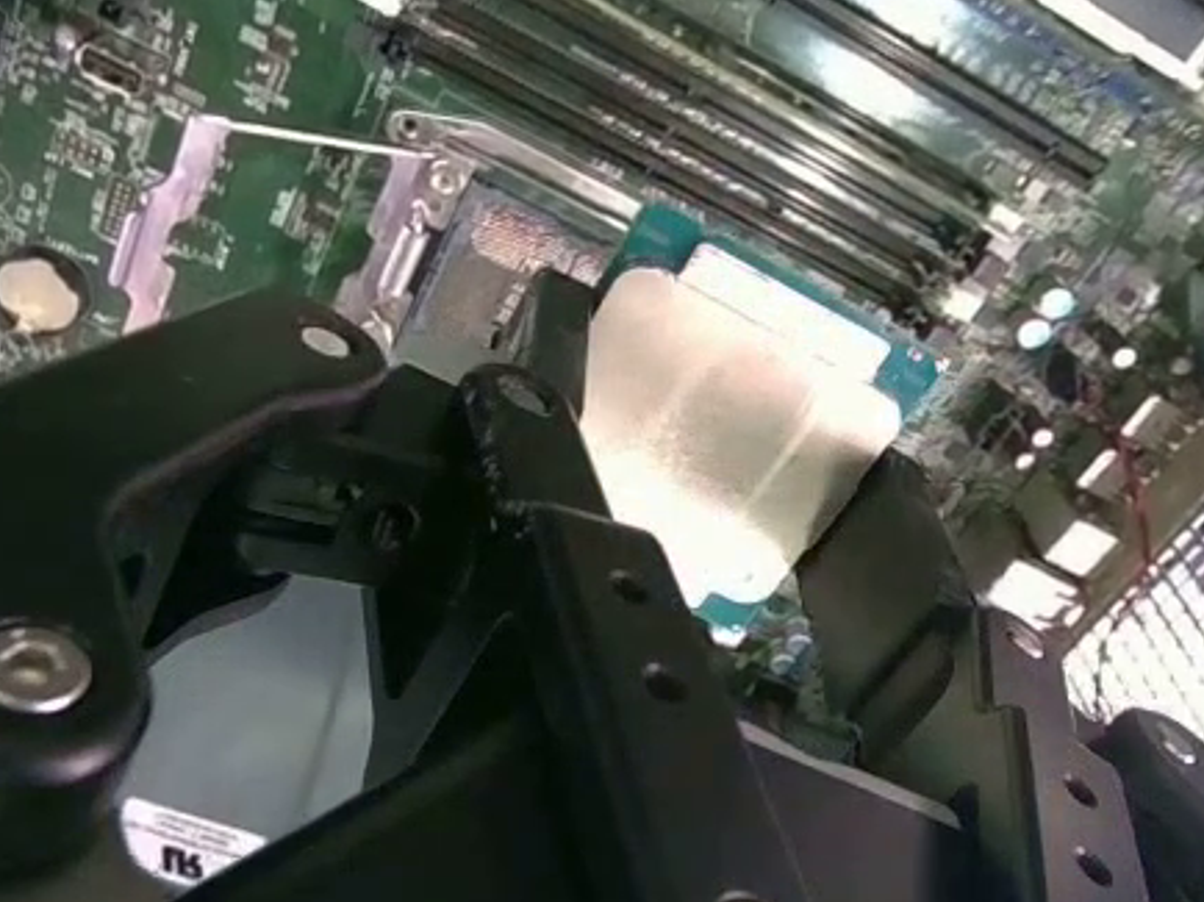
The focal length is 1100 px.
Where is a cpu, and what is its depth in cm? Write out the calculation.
Pixel: (736, 428)
Opposite edges: (593, 314), (841, 506)
Apparent span = sqrt((841 - 593)^2 + (506 - 314)^2) = 314 px
Real span ≈ 4.3 cm
Distance from the camera = focal length * real span / apparent span = 1100 * 4.3 / 314 = 15.1 cm
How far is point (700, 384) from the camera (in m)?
0.142
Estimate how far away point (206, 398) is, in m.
0.088
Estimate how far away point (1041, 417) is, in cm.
29.5
